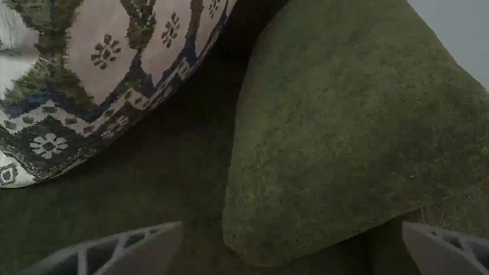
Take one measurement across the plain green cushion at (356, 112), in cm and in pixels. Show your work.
Real size ≈ 28.4 cm
Endpoints: (223, 226), (440, 42)
Size in pixels = √((440 − 223)² + (226 − 42)²) = 285 px
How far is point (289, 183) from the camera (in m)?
0.301
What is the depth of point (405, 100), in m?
0.261
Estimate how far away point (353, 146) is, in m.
0.271
